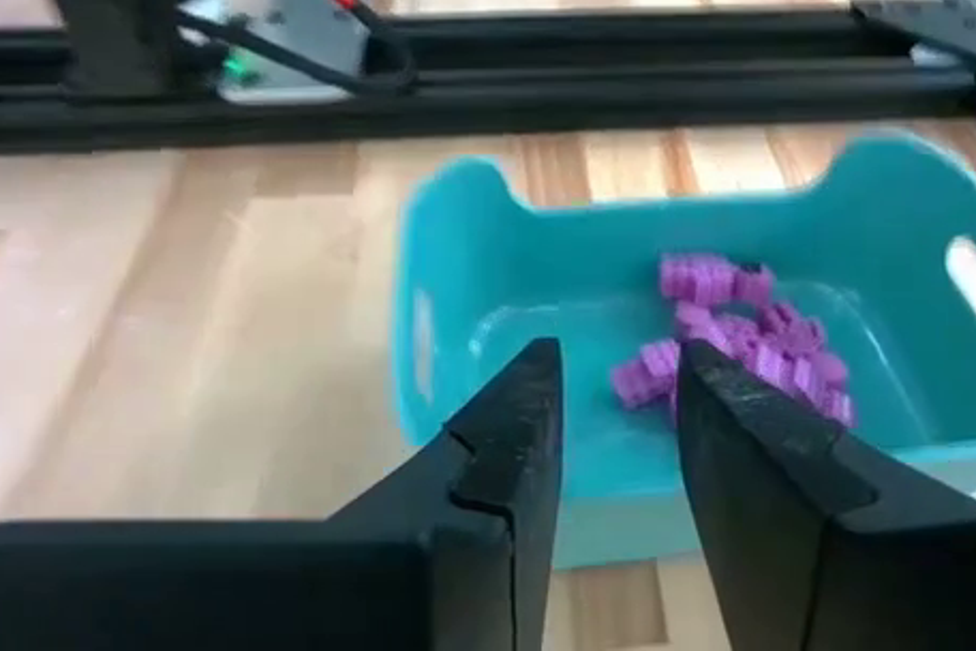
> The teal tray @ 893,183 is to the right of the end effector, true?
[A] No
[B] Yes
[B] Yes
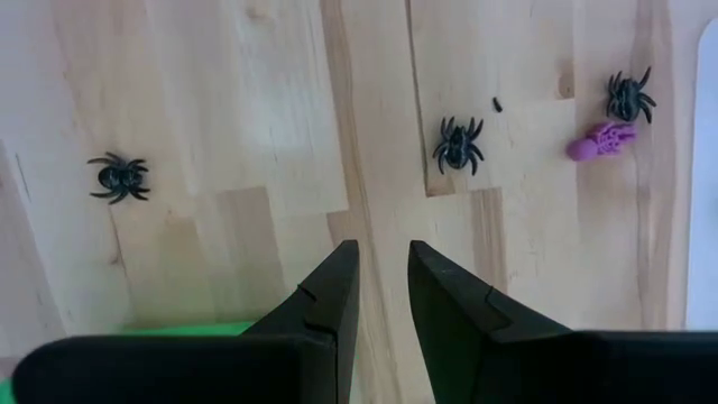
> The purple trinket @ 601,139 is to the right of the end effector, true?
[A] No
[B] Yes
[B] Yes
